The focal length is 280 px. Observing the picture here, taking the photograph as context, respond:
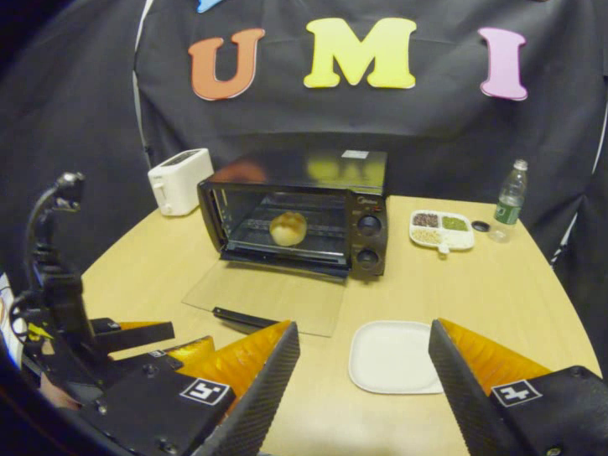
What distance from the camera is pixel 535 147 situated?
1.985 feet

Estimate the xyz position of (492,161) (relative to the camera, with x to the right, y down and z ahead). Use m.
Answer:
(0.605, -0.252, 0.695)

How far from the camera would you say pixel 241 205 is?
0.58m

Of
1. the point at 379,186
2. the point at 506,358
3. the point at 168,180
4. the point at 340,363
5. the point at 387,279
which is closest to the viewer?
the point at 506,358

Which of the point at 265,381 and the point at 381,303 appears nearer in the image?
the point at 265,381

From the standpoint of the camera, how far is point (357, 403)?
27.5 cm

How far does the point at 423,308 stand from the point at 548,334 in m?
0.24

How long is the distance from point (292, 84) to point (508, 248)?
84.8 cm

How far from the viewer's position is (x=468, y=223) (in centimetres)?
56.7

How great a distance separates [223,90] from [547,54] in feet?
3.76

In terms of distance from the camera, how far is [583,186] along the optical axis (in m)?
0.57

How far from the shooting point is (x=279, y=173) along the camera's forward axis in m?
0.47

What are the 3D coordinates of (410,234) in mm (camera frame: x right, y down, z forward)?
(235, 17, 565)

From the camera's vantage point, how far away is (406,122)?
737mm

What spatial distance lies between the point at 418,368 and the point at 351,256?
242 millimetres

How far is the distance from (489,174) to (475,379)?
35.06 inches

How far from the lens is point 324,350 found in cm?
36.0

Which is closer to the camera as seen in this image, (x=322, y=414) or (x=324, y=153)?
(x=322, y=414)

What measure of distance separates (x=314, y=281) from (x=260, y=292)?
103 millimetres

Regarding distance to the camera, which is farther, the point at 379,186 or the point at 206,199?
the point at 206,199

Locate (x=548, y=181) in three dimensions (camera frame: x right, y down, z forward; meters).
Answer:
(0.836, -0.187, 0.636)

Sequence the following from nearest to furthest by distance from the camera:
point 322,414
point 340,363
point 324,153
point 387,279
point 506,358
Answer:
point 506,358 < point 322,414 < point 340,363 < point 387,279 < point 324,153

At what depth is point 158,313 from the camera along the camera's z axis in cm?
44.4
